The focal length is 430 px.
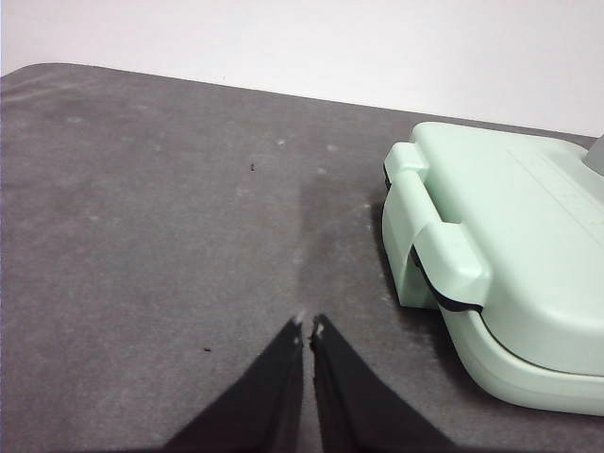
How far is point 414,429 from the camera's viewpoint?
6.9 cm

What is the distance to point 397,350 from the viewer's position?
27.4 cm

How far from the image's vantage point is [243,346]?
0.259 metres

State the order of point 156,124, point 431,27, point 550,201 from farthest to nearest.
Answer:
point 431,27
point 156,124
point 550,201

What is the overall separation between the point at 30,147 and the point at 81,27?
30.3 centimetres

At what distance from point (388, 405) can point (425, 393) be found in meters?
0.194

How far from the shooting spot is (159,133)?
0.491 m

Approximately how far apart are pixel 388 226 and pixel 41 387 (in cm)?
24.5

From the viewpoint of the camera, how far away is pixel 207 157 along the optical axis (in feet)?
1.511

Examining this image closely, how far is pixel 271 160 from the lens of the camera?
47.8 cm

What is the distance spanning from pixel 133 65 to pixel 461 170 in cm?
55.4

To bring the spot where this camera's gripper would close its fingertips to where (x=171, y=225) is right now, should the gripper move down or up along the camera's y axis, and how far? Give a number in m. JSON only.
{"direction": "up", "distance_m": 0.031}

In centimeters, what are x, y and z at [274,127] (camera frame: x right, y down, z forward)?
(-4.6, -13.0, 56.2)

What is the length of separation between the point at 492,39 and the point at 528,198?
1.567ft

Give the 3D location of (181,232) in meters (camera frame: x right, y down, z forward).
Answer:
(-0.102, 0.005, 0.343)

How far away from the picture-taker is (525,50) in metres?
0.667

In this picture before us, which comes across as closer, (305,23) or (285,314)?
(285,314)

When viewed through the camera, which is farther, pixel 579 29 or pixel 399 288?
pixel 579 29

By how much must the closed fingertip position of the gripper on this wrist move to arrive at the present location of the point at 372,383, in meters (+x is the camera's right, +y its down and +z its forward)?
(0.011, 0.001, -0.040)

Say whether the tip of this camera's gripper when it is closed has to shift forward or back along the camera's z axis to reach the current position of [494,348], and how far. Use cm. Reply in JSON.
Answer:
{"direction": "forward", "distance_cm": 9.1}

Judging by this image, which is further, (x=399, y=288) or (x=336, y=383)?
(x=399, y=288)

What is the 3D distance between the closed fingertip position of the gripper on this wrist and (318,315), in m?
0.168

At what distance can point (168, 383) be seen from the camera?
0.759 feet

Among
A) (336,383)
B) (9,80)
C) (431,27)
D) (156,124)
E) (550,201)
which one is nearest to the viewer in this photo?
(336,383)

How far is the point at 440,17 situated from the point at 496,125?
0.203m

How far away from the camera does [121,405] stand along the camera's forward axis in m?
0.218

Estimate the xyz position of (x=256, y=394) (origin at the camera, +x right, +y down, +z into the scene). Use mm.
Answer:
(-10, 31, 81)
